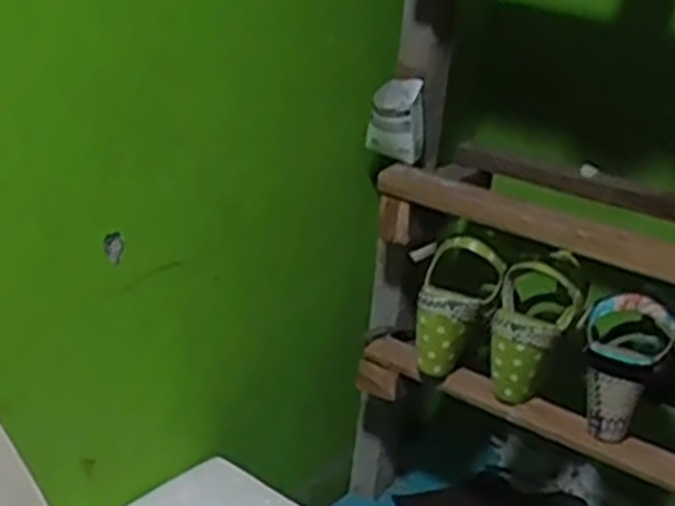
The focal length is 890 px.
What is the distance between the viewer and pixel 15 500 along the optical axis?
0.610m

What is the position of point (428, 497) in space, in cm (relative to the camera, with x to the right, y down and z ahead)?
(11.6, 31.0, 112.8)

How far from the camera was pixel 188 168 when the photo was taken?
821 mm

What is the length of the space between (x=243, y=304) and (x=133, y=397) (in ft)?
0.531

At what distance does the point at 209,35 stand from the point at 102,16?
4.79 inches

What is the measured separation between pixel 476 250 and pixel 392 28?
0.824 feet

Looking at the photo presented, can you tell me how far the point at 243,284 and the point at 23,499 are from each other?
0.366 meters

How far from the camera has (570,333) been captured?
2.903 feet

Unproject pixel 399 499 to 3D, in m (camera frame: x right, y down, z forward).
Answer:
(0.079, 0.312, 1.129)

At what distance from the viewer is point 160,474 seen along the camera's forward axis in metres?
0.884

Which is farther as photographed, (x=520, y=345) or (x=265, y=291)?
(x=265, y=291)

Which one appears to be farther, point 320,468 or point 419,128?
point 320,468

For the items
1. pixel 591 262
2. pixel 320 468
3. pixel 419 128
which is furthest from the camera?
pixel 320 468

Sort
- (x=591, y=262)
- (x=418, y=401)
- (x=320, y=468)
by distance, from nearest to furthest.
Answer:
1. (x=591, y=262)
2. (x=320, y=468)
3. (x=418, y=401)

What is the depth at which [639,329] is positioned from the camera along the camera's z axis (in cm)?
91.7

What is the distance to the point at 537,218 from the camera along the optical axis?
0.810m

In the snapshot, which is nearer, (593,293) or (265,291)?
(593,293)

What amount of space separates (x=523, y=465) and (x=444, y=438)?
118mm

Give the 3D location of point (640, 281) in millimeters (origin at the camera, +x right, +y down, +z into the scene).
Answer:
(272, 25, 794)

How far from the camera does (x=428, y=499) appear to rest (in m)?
1.124

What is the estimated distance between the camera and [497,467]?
4.032 ft

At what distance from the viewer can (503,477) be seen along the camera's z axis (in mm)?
1194

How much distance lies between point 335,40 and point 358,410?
0.448m
